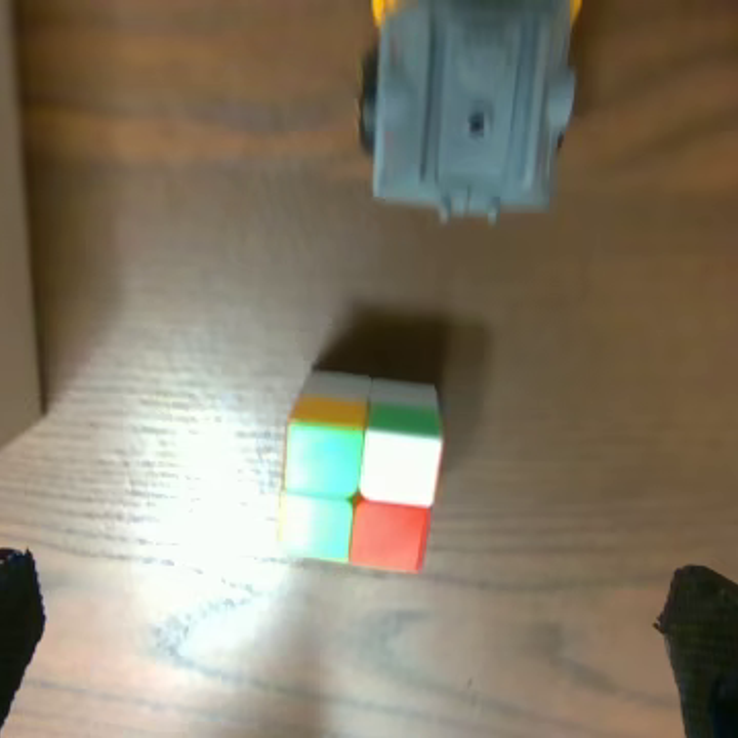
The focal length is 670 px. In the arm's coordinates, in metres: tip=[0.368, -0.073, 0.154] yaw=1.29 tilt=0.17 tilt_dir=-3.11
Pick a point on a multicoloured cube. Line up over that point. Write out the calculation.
Multicoloured cube: pixel (363, 443)
Spot straight below the gripper: (372, 345)
Gap right in the image ≈ -0.001 m
Gap up in the image ≈ -0.020 m
Image right, in the arm's axes = (cos(yaw), sin(yaw)) = (cos(1.29), sin(1.29)) = (0.277, 0.961)
Image up, in the arm's axes = (-sin(yaw), cos(yaw)) = (-0.961, 0.277)
Move = gap right * image right + gap up * image up = -0.001 * (0.277, 0.961) + (-0.020) * (-0.961, 0.277) = (0.019, -0.007) m
New position = tip + move = (0.368, -0.073) + (0.019, -0.007) = (0.387, -0.080) m
Length of the move = sqrt(0.019^2 + (-0.007)^2) = 0.02025 m
Lined up before the move (within 0.02 m)? 0.02025 >= 0.02, so no
